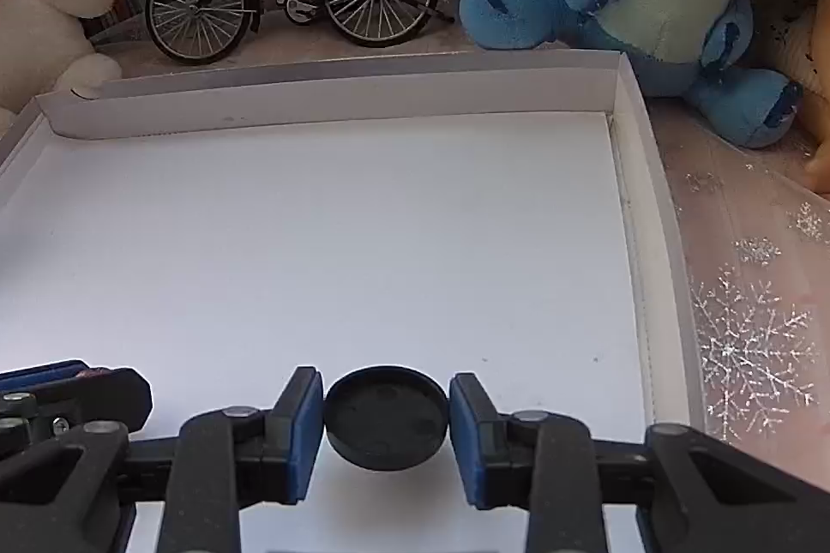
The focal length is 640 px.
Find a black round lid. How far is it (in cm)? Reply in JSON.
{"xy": [384, 413], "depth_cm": 15.3}
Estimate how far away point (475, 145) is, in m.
0.263
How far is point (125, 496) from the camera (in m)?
0.082
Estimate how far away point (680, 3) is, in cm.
22.5
